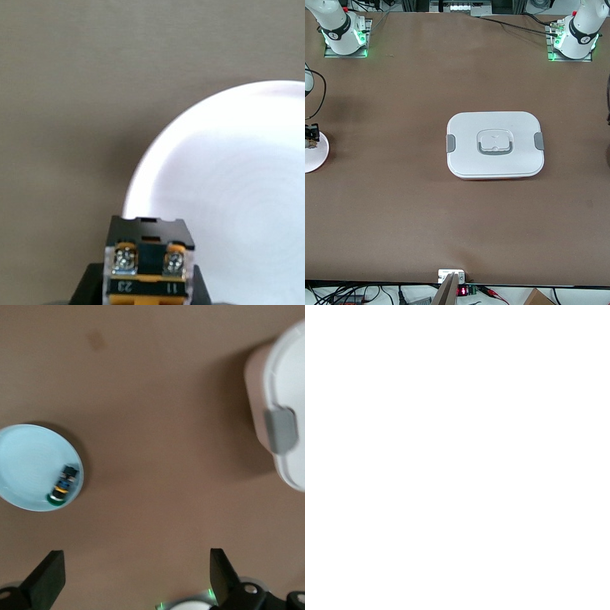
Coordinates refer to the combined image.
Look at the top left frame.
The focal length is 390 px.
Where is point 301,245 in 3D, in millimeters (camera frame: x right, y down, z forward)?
(97, 61, 246)

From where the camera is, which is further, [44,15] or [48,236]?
[48,236]

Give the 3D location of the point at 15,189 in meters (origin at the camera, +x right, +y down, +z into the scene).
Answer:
(-0.091, 0.024, 0.260)

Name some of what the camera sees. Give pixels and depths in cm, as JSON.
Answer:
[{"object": "orange switch", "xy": [147, 290], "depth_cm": 12.0}]

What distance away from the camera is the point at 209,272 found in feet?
0.828

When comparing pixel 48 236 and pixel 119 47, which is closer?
pixel 119 47

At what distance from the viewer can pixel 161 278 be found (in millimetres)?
121

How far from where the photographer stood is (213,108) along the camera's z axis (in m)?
0.226

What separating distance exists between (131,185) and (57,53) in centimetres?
9.4

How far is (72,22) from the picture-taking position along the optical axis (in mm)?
238

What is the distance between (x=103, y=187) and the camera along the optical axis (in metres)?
0.255

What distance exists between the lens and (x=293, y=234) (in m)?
0.245

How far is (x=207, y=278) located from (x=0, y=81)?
0.605 ft

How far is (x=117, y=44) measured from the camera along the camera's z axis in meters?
0.238

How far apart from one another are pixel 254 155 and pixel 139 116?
0.076m

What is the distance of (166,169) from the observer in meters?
0.241

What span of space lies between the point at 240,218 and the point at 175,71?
102 millimetres
